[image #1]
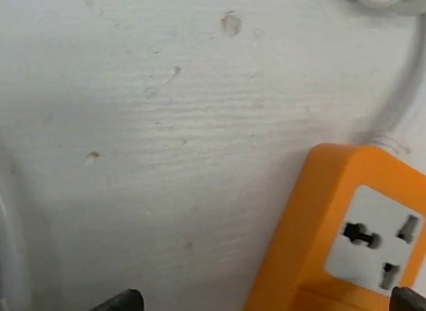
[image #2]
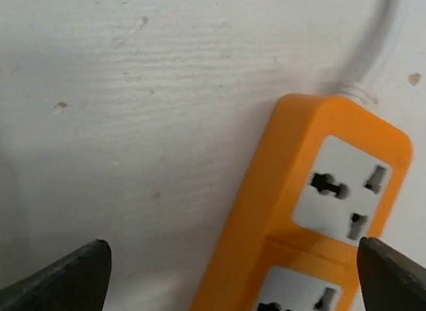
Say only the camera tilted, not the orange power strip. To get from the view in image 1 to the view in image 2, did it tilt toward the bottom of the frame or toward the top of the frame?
toward the bottom of the frame

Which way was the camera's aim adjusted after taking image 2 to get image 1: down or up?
up

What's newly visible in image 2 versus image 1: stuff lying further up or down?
down

